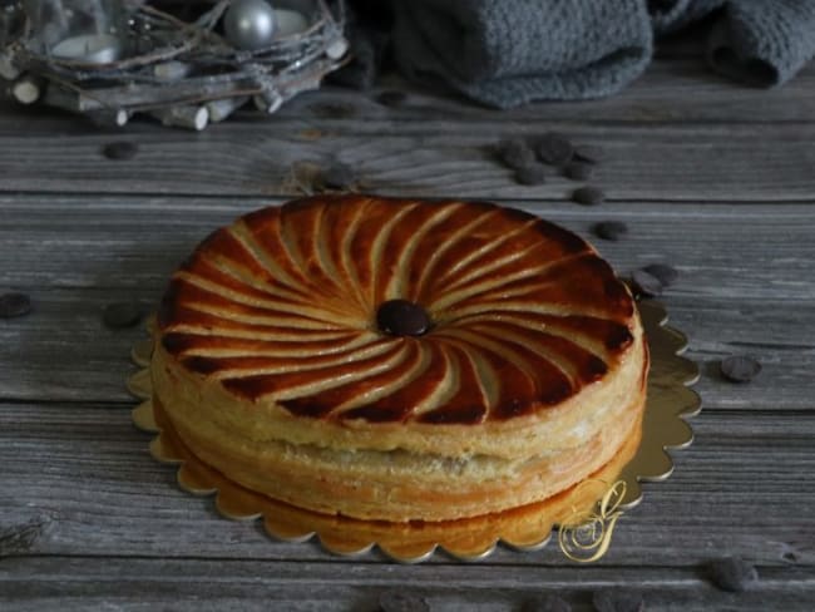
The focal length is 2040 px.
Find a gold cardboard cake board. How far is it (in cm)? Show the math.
Pixel: (474, 532)
Opposite edges: (183, 487), (690, 442)
Size in the image = sqrt((690 - 183)**2 + (487 - 442)**2) = 509 px
Real size ~ 21.0 cm
Depth = focal length * real size / size in the image = 2040 * 21.0 / 509 = 84.2 cm
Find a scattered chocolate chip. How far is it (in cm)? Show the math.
Pixel: (401, 319)
Opposite edges: (376, 314), (429, 322)
Size in the image = sqrt((429 - 376)**2 + (322 - 314)**2) = 54 px
Real size ~ 2.3 cm
Depth = focal length * real size / size in the image = 2040 * 2.3 / 54 = 86.9 cm
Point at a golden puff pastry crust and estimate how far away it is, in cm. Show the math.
Pixel: (411, 388)
Opposite edges: (159, 346), (645, 369)
Size in the image = sqrt((645 - 159)**2 + (369 - 346)**2) = 487 px
Real size ~ 20.2 cm
Depth = focal length * real size / size in the image = 2040 * 20.2 / 487 = 84.6 cm
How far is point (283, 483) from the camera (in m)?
0.83
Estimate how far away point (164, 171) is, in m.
1.09
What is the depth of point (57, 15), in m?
1.12
